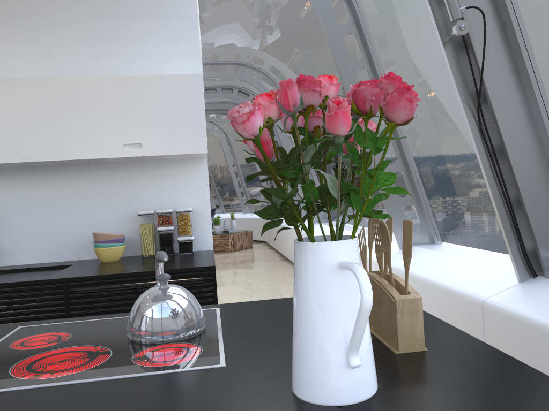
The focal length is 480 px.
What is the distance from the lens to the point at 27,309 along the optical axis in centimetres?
250

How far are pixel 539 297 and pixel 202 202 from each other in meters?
2.17

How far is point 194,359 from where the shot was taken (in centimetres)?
111

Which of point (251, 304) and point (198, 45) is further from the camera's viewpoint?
point (198, 45)

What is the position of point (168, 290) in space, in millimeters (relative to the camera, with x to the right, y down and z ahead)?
(-297, 239, 1335)

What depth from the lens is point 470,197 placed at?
318 cm

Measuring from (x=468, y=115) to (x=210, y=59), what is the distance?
5.25 m

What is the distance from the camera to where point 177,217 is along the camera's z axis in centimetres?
323

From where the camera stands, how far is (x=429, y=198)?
377 centimetres

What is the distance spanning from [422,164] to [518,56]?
147 centimetres

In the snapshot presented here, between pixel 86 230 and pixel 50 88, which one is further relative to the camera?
pixel 86 230

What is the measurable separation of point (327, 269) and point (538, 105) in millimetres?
1916

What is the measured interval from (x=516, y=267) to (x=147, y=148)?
2.22 metres

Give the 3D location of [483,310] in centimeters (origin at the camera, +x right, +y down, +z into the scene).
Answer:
(105, 53, 238)

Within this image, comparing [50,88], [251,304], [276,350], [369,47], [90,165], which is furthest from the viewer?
[369,47]

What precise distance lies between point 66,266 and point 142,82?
1.28 m

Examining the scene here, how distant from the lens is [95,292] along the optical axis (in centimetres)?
254

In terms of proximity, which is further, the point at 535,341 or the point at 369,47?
the point at 369,47

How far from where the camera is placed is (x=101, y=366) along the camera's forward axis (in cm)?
110

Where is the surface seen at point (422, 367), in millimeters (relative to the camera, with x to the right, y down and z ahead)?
(304, 334, 976)

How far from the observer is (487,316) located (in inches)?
92.2

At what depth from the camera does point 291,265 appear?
7.99 metres

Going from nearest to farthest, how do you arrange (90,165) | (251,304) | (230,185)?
(251,304) → (90,165) → (230,185)
